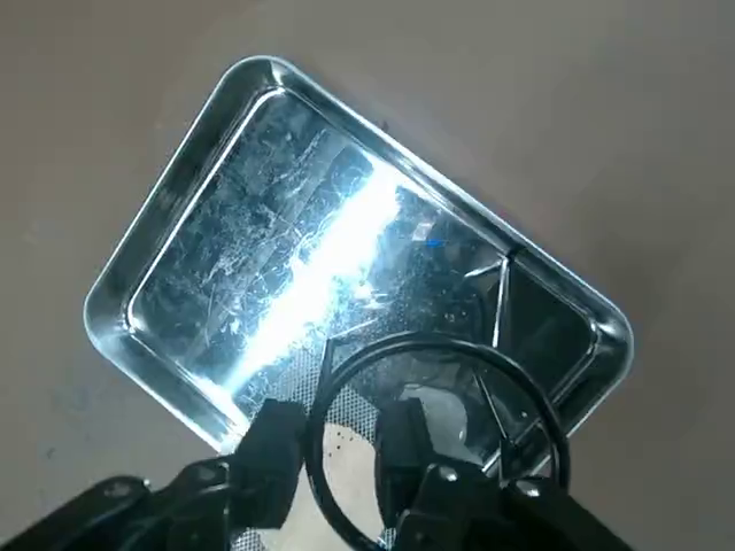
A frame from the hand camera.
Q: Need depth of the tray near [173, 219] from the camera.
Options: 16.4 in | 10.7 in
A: 10.7 in
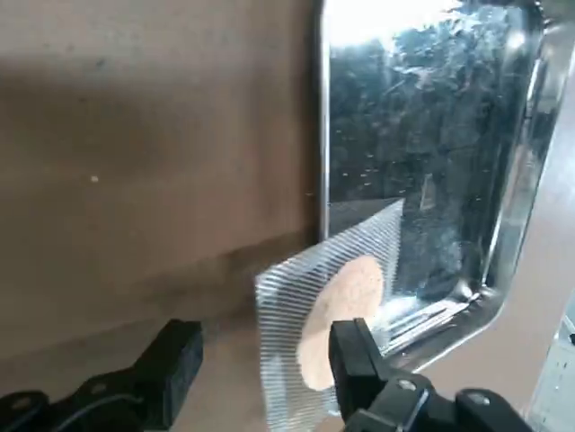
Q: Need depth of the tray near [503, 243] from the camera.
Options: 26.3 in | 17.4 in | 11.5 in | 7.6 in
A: 11.5 in
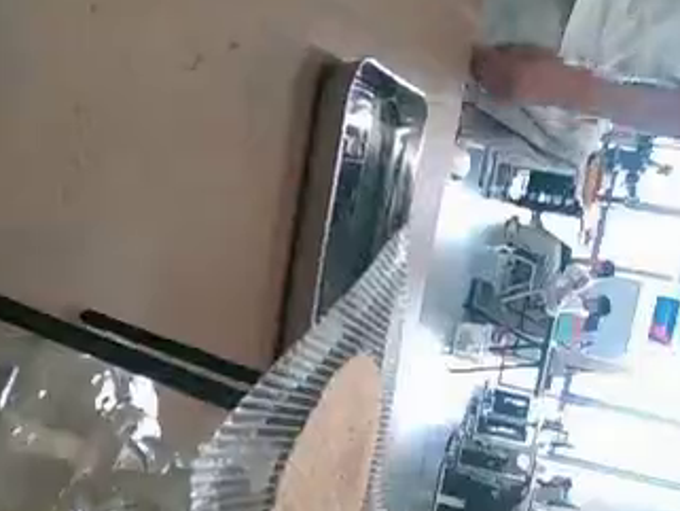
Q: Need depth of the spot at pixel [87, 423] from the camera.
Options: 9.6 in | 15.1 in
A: 9.6 in
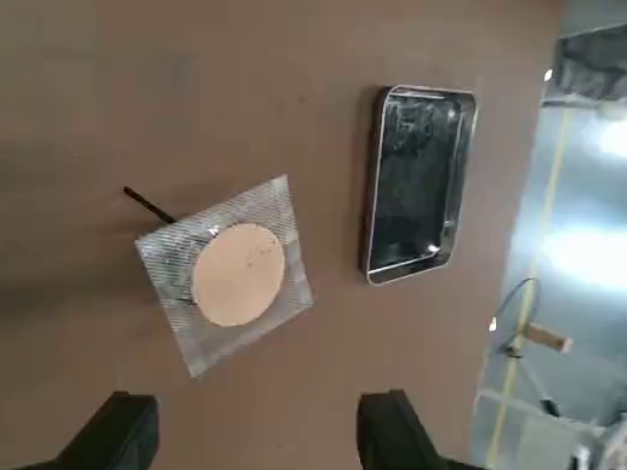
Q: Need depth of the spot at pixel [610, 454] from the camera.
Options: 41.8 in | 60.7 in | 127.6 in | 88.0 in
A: 88.0 in
